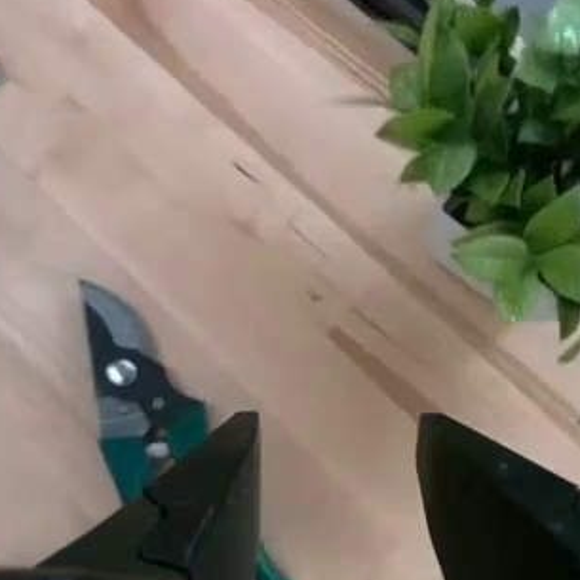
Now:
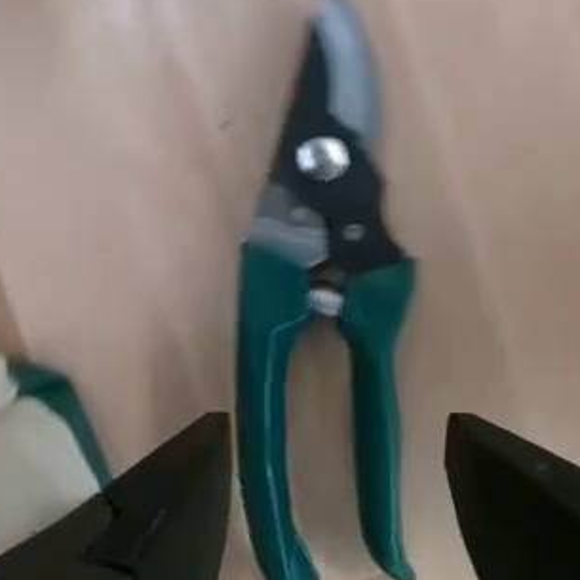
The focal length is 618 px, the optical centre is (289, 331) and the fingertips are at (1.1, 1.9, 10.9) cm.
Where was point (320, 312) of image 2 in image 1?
[157, 457]
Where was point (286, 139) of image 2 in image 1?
[97, 371]
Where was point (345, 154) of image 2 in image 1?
[133, 364]
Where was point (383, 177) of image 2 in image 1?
[162, 365]
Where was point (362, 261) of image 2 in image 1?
[171, 417]
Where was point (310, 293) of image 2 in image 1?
[147, 448]
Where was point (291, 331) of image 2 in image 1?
[145, 474]
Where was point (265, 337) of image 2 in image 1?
[133, 486]
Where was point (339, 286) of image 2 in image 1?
[163, 437]
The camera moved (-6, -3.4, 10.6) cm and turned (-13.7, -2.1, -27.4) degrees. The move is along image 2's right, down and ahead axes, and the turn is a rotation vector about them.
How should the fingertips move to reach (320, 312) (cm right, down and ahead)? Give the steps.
Match in image 1: (157, 457)
Lens distortion: small
Without the rotation = (157, 457) rotated by (13.7, 2.1, 27.4) degrees = (173, 245)
Disparity in x = 173 - 320 = -147 px
Pixels from centre = 173 - 289 = -116 px
Depth = (focal length * move right - pixels from centre * move ahead) / disparity = (618 * (-6) - (-116) * 10.6) / (-147) = (-3708 - (-1229.6)) / (-147) = -2478.4 / (-147) = 16.9 cm
Right of the camera = (x - centre x) * depth / focal length = (320 - 289) * 16.9 / 618 = 0.8 cm
Down from the camera = (y - centre y) * depth / focal length = (312 - 331) * 16.9 / 618 = -0.5 cm
Offset = (right, down, depth) - fingertips = (0.8, -0.5, 16.9) - (1.1, 1.9, 10.9) = (-0.3, -2.4, 6.0) cm
Would closing now pinch that exact spot? no
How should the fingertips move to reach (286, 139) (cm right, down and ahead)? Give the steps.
Match in image 1: (97, 371)
Lens distortion: small
Without the rotation = (97, 371) rotated by (13.7, 2.1, 27.4) degrees = (154, 138)
Disparity in x = 154 - 286 = -132 px
Pixels from centre = 154 - 289 = -135 px
Depth = (focal length * move right - pixels from centre * move ahead) / disparity = (618 * (-6) - (-135) * 10.6) / (-132) = (-3708 - (-1431)) / (-132) = -2277 / (-132) = 17.2 cm
Right of the camera = (x - centre x) * depth / focal length = (286 - 289) * 17.2 / 618 = -0.1 cm
Down from the camera = (y - centre y) * depth / focal length = (139 - 331) * 17.2 / 618 = -5.3 cm
Offset = (right, down, depth) - fingertips = (-0.1, -5.3, 17.2) - (1.1, 1.9, 10.9) = (-1.2, -7.2, 6.3) cm
Would closing now pinch that exact spot? no
